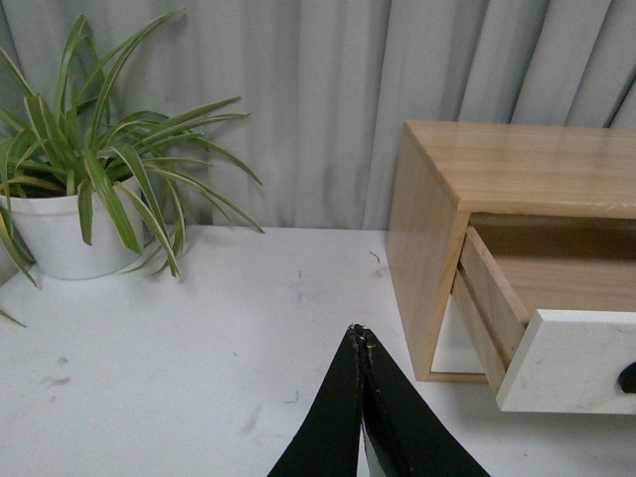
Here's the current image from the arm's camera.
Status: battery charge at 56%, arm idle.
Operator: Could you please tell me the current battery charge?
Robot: It is 56%.
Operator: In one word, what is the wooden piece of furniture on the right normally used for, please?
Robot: Storage
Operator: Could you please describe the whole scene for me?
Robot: A white, slightly marked surface stands in front of pale grey curtains, with a leafy green plant on the left and a wooden cabinet on the right. The cabinet's white-fronted drawer is pulled open, and dark gripper fingers reach in from the bottom of the view.
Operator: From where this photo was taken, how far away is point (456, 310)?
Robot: Roughly 14.3 inches.
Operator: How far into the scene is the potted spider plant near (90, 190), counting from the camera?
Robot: Roughly 17.0 inches.
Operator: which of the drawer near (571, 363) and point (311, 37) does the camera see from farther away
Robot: Point (311, 37).
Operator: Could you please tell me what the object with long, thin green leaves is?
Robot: It is a potted plant that looks like a spider plant.
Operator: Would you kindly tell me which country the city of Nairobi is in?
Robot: Nairobi is in Kenya.
